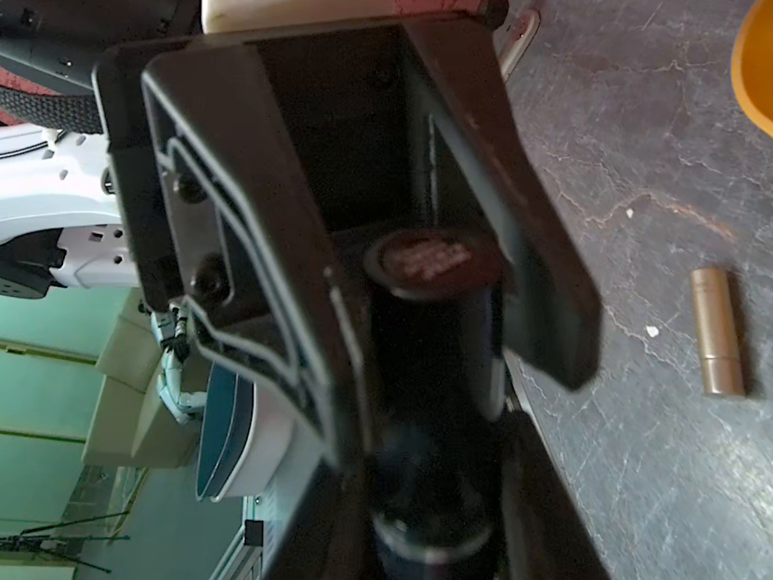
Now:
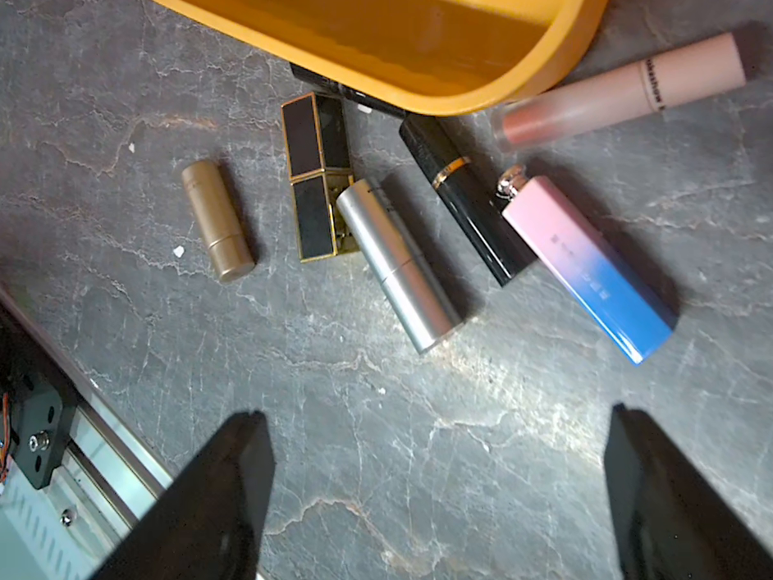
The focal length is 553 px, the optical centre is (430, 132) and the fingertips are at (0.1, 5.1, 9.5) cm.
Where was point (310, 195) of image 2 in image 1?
out of view
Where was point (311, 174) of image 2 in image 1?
out of view
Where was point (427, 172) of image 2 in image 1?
out of view
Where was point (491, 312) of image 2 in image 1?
out of view
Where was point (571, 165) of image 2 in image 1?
out of view
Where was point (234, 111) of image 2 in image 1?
[764, 234]
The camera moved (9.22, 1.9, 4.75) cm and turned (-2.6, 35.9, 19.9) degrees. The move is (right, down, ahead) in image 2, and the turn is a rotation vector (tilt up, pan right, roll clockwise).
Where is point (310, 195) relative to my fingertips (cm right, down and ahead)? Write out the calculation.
In image 1: out of view, so can't triangulate
Depth ≈ 26.4 cm
Right of the camera ≈ -5.7 cm
Down from the camera ≈ 2.8 cm
Offset = (right, down, depth) - fingertips = (-5.7, 2.8, 26.4) - (0.1, 5.1, 9.5) = (-5.8, -2.3, 16.9) cm
Between the fingers? no
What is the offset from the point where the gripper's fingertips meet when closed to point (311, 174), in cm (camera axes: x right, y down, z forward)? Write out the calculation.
In image 1: out of view, so can't triangulate
Depth ≈ 26.5 cm
Right of the camera = (x - centre x) × depth / focal length = (311 - 430) × 26.5 / 553 = -5.7 cm
Down from the camera = (y - centre y) × depth / focal length = (174 - 132) × 26.5 / 553 = 2.0 cm
Offset = (right, down, depth) - fingertips = (-5.7, 2.0, 26.5) - (0.1, 5.1, 9.5) = (-5.8, -3.1, 17.0) cm
Between the fingers? no
